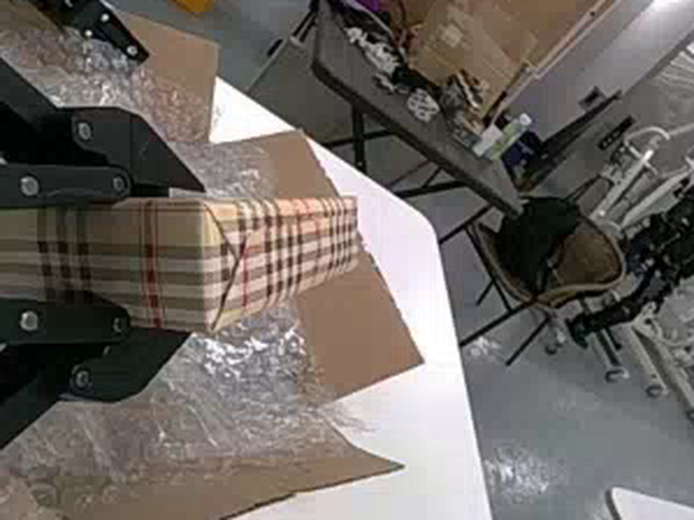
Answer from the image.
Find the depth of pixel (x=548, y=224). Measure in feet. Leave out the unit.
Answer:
6.3
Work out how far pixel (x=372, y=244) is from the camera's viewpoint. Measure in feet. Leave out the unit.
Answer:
2.3
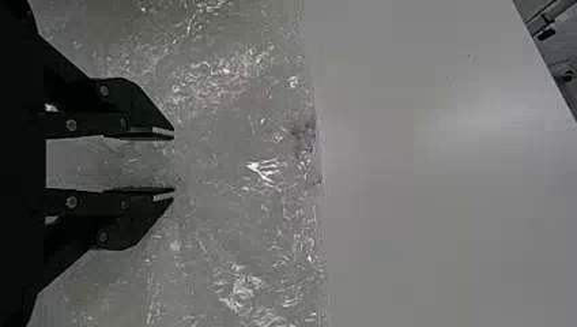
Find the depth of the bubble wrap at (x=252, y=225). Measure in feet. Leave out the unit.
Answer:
0.5
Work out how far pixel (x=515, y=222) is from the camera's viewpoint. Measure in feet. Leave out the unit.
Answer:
0.8
